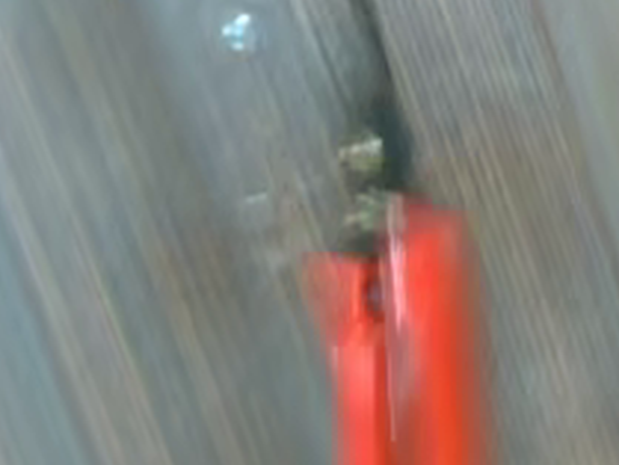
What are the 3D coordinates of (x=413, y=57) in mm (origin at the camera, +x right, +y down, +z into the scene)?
(30, -49, 269)

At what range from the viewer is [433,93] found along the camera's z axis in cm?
27.0

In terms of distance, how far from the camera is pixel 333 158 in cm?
27.5

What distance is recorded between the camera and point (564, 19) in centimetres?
26.3

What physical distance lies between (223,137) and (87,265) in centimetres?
5.4

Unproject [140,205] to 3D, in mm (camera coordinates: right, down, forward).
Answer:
(-46, -7, 284)

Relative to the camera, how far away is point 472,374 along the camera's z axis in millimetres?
276

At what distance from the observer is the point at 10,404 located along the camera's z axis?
29.5 cm

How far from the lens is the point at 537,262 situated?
27.0 cm

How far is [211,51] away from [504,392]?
0.128 m

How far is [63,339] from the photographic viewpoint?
0.956 feet

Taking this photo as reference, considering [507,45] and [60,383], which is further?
[60,383]

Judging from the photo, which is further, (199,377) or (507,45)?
(199,377)

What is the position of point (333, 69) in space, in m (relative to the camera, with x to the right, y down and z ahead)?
(0.008, -0.045, 0.273)

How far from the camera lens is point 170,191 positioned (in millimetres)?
283

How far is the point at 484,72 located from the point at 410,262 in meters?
0.057

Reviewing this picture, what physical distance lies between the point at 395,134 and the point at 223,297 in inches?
2.67

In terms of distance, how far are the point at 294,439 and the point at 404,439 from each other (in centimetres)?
3.2

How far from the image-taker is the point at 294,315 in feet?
0.922

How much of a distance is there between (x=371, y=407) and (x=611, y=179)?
0.312ft
